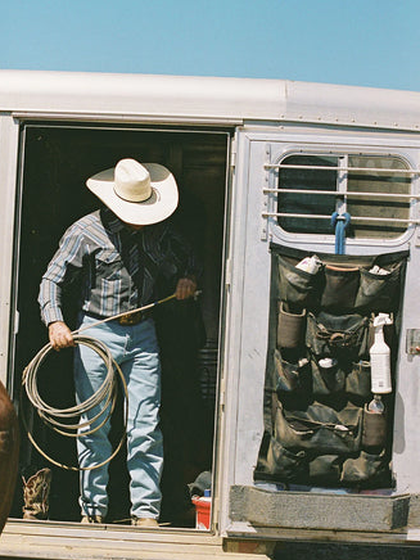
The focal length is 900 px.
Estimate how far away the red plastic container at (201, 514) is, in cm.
505.5
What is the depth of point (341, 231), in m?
4.578
